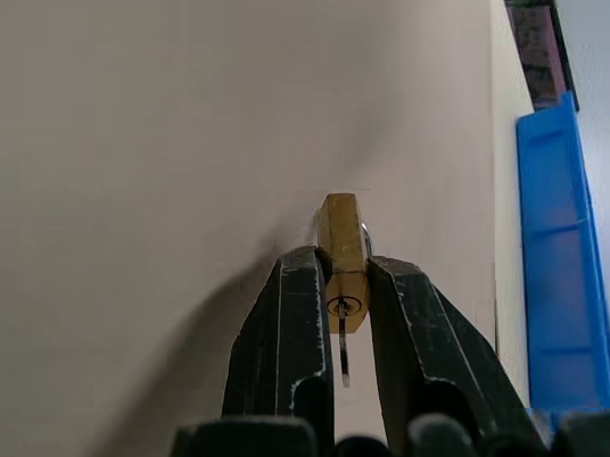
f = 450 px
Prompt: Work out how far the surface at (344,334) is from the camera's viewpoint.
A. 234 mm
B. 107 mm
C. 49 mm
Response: B

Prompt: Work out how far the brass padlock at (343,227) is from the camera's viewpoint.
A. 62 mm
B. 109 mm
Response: B

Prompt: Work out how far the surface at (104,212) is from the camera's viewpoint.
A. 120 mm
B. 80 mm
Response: B

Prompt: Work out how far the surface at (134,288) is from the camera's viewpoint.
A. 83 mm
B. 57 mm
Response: A

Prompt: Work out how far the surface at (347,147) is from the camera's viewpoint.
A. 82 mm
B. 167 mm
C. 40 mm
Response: B

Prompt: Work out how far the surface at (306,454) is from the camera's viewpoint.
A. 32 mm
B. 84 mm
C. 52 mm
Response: C

